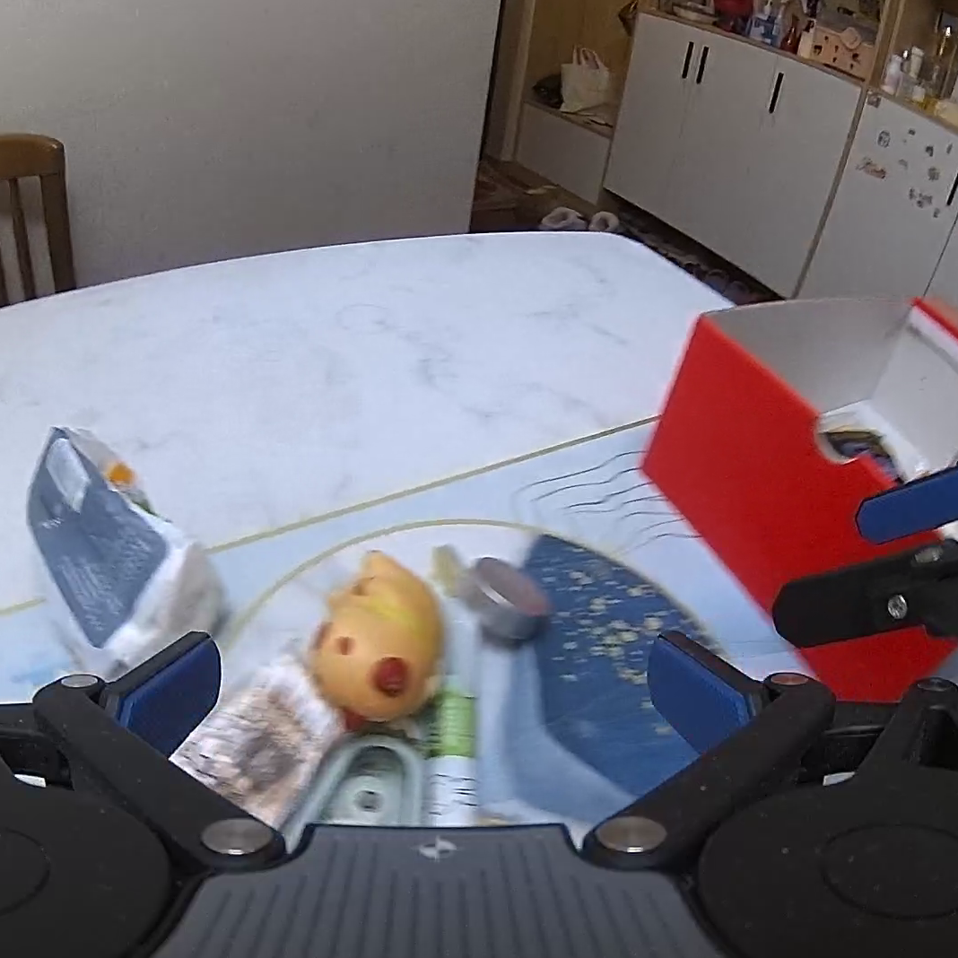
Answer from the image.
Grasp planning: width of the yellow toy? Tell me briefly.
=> About 5.1 cm.
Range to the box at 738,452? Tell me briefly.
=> Somewhere near 31.7 cm.
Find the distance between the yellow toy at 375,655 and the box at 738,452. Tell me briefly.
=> Best guess: 21.2 cm.
